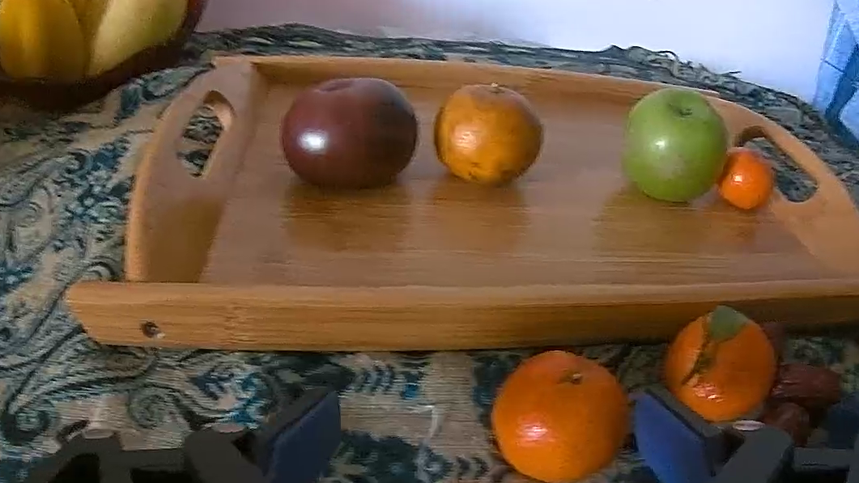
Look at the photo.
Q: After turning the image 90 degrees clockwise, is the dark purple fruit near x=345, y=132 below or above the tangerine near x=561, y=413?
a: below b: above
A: b
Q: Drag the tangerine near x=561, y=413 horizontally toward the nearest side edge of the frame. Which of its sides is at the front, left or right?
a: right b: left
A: a
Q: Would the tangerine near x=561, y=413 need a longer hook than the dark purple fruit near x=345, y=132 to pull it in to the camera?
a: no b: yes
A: a
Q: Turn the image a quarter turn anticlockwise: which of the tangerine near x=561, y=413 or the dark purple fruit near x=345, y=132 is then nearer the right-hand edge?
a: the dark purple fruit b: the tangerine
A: b
